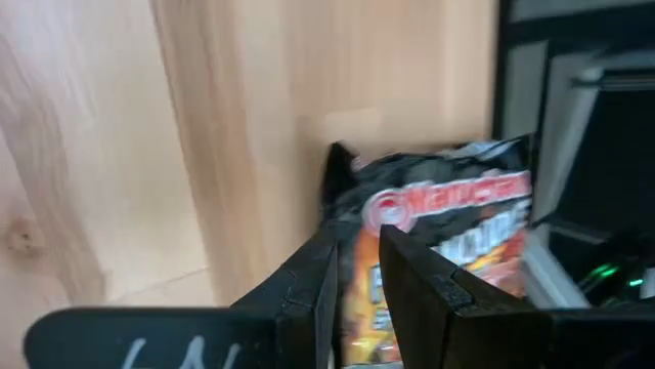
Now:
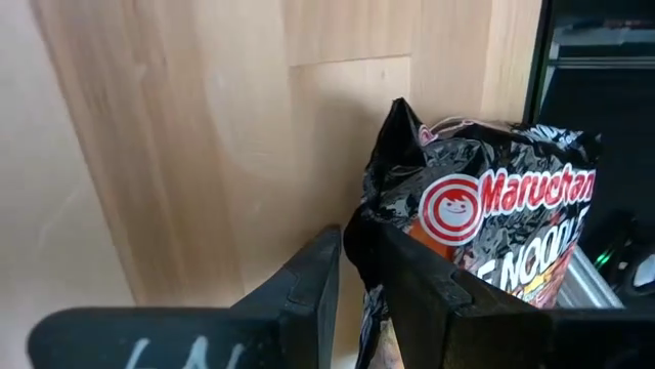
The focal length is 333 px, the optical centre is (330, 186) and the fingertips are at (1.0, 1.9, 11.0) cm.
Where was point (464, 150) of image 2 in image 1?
[390, 171]
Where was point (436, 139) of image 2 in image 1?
[367, 166]
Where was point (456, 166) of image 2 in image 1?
[386, 183]
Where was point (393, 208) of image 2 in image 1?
[343, 216]
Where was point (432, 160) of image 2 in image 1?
[365, 181]
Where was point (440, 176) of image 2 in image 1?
[374, 192]
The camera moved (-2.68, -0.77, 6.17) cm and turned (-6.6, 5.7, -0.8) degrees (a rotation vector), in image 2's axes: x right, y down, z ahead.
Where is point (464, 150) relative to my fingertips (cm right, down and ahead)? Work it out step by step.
Match in image 1: (390, 171)
Lens distortion: small
With the camera's turn undone = (390, 171) rotated by (6.6, -5.7, 0.8) degrees = (357, 133)
Shift in x = 357 − 464 = -107 px
Pixels from centre = 357 − 330 = 27 px
Depth = (focal length × move right − pixels from centre × move ahead) ÷ shift = (333 × (-2.68) − 27 × 6.17) ÷ (-107) = (-892.44 − 166.59) ÷ (-107) = -1059.03 ÷ (-107) = 9.9 cm
Right of the camera = (x − centre x) × depth ÷ focal length = (464 − 330) × 9.9 ÷ 333 = 4.0 cm
Down from the camera = (y − centre y) × depth ÷ focal length = (150 − 186) × 9.9 ÷ 333 = -1.1 cm
From the fingertips = (right, down, depth) − fingertips = (4.0, -1.1, 9.9) − (1.0, 1.9, 11.0) = (3.0, -3.0, -1.1) cm
Would closing now pinch that exact spot? no
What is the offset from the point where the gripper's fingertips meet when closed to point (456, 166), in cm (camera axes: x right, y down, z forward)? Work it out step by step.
Match in image 1: (386, 183)
Lens distortion: small
With the camera's turn undone = (386, 183) rotated by (6.6, -5.7, 0.8) degrees = (353, 145)
Shift in x = 353 − 456 = -103 px
Pixels from centre = 353 − 330 = 23 px
Depth = (focal length × move right − pixels from centre × move ahead) ÷ shift = (333 × (-2.68) − 23 × 6.17) ÷ (-103) = (-892.44 − 141.91) ÷ (-103) = -1034.35 ÷ (-103) = 10.0 cm
Right of the camera = (x − centre x) × depth ÷ focal length = (456 − 330) × 10.0 ÷ 333 = 3.8 cm
Down from the camera = (y − centre y) × depth ÷ focal length = (166 − 186) × 10.0 ÷ 333 = -0.6 cm
From the fingertips = (right, down, depth) − fingertips = (3.8, -0.6, 10.0) − (1.0, 1.9, 11.0) = (2.8, -2.5, -1.0) cm
Would closing now pinch that exact spot? no
